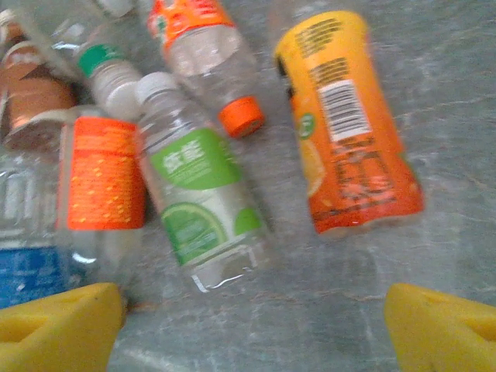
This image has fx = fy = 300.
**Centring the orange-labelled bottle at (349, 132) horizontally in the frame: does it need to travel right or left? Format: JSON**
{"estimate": "left"}

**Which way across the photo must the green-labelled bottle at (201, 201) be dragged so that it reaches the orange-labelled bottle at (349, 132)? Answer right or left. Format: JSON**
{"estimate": "right"}

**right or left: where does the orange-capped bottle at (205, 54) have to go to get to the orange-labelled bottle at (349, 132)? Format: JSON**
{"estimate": "right"}

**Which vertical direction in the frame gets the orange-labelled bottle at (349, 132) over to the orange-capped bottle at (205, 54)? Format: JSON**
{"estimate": "up"}

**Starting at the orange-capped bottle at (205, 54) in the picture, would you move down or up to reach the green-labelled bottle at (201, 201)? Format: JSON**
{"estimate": "down"}

